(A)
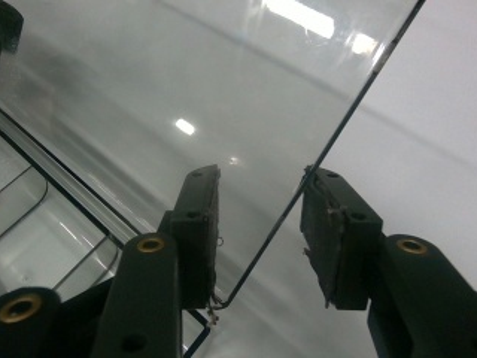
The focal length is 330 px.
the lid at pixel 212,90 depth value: 21 cm
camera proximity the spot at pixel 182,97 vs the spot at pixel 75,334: the spot at pixel 75,334
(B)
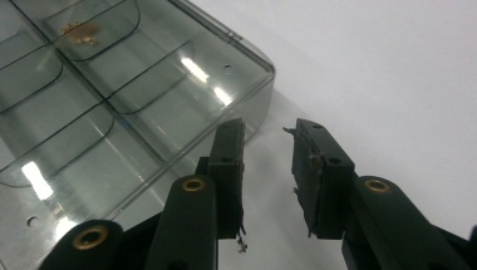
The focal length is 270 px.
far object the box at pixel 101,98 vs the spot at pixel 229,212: the box at pixel 101,98
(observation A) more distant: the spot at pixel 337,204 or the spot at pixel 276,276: the spot at pixel 276,276
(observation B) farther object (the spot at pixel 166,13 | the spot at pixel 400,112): the spot at pixel 166,13
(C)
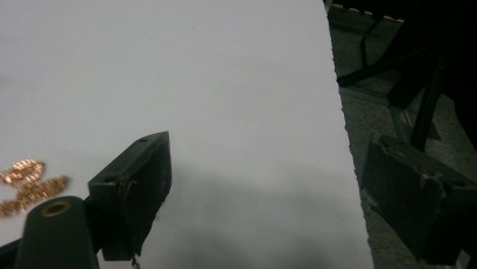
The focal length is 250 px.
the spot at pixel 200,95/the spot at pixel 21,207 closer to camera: the spot at pixel 21,207
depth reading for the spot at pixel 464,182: 6 cm
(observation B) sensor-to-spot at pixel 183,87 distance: 17 cm
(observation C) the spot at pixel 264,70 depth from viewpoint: 20 cm
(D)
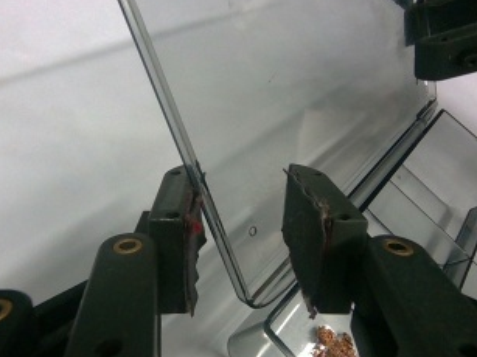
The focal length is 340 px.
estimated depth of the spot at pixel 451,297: 6 cm
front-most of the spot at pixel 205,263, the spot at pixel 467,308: the spot at pixel 467,308
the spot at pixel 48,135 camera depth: 15 cm
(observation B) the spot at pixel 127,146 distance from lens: 16 cm
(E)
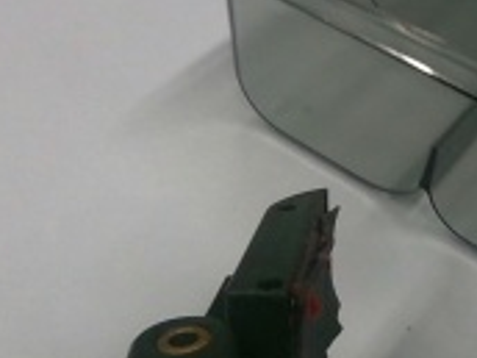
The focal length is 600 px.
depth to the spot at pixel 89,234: 15 cm
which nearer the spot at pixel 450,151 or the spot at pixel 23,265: the spot at pixel 450,151
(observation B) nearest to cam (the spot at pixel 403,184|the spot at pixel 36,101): the spot at pixel 403,184
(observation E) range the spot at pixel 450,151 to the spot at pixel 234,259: 6 cm
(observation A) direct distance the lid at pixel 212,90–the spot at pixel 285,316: 14 cm
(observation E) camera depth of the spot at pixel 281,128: 17 cm
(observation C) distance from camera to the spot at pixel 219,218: 12 cm
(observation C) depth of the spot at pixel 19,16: 20 cm
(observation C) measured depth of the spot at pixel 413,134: 119 cm
